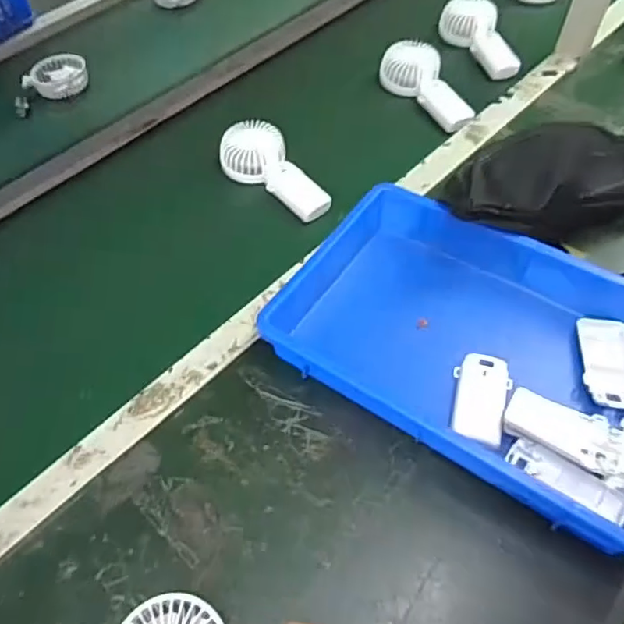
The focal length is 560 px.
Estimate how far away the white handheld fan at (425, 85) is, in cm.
82.2
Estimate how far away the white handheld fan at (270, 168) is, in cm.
72.9
